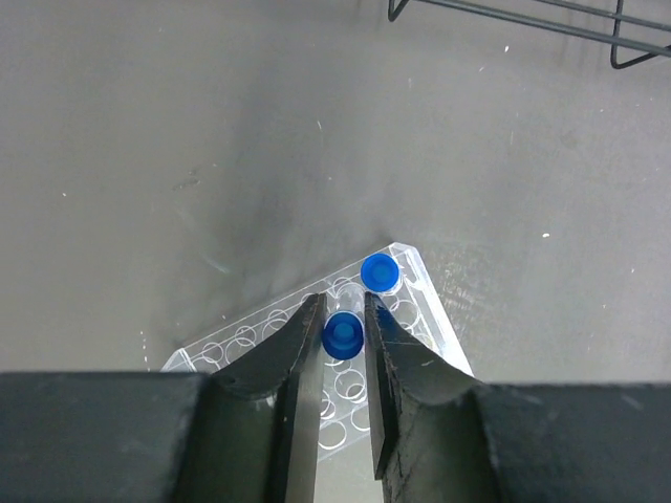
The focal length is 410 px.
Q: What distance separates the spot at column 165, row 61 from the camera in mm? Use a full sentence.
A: The z-distance from the camera to the spot at column 165, row 61 is 200 mm.
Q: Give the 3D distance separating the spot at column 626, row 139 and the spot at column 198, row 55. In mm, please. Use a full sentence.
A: The vector from the spot at column 626, row 139 to the spot at column 198, row 55 has a length of 243 mm.
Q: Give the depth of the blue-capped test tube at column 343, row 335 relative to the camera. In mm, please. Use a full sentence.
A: In camera coordinates, the blue-capped test tube at column 343, row 335 has a depth of 134 mm.
